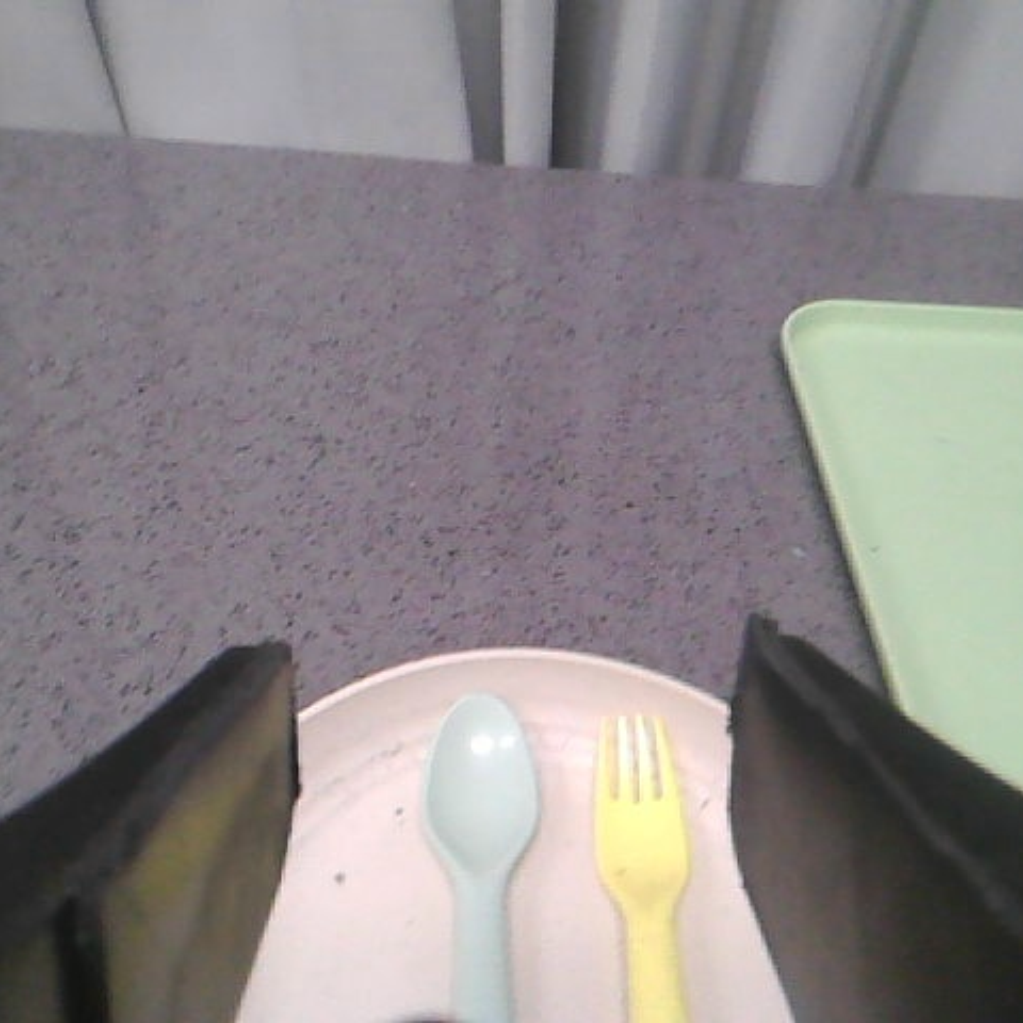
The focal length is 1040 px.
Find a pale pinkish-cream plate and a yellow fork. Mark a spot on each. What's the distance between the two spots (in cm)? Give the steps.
Pale pinkish-cream plate: at (384, 819), depth ≈ 30.1 cm
Yellow fork: at (640, 855), depth ≈ 29.0 cm
Difference across the image ≈ 7.2 cm
Depth difference = 30.1 − 29.0 = 1.1 cm
Straight-line distance = √(difference across the image² + depth difference²) = √(7.2² + 1.1²) = 7.3 cm
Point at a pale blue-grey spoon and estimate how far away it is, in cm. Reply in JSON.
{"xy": [476, 819], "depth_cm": 29.4}
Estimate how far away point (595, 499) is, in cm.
39.8
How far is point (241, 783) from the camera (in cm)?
9.6
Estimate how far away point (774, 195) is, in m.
0.585
